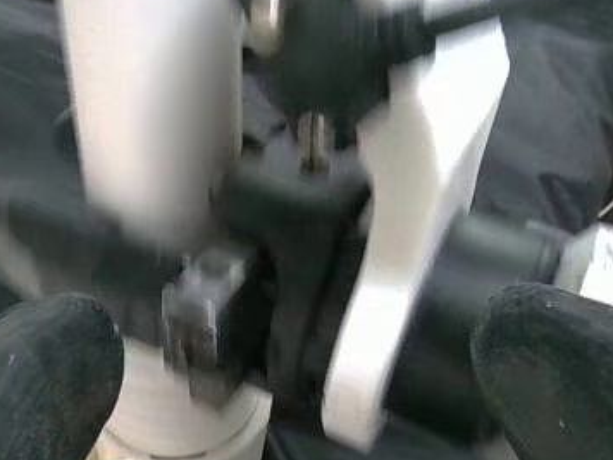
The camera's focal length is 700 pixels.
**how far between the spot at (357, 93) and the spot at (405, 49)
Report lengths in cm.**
1 centimetre

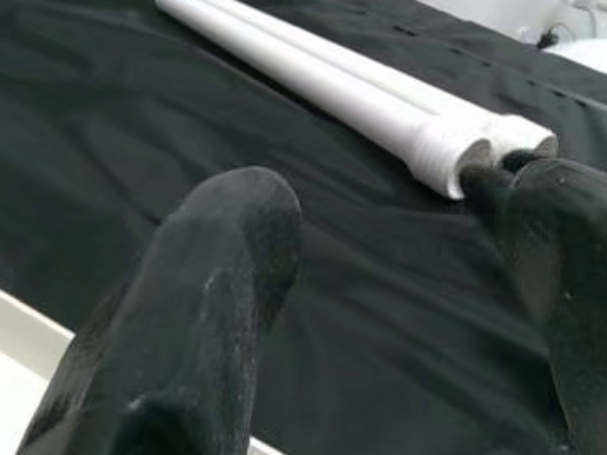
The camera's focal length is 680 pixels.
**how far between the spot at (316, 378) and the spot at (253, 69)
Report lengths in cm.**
34 centimetres

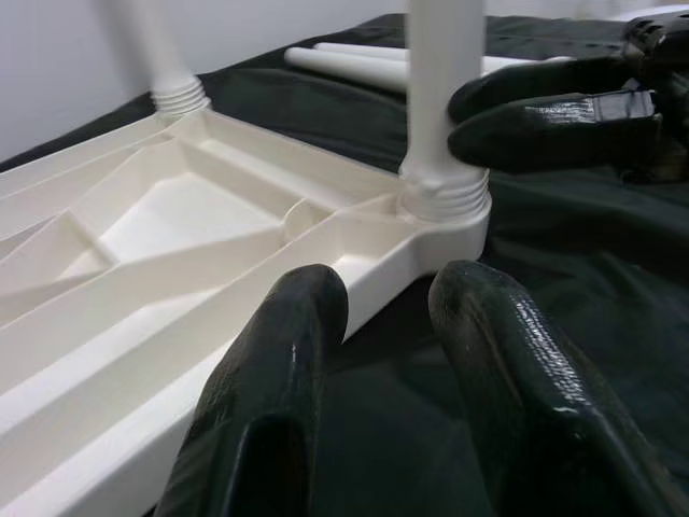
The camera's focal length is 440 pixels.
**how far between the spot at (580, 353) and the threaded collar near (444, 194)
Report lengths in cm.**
15 centimetres

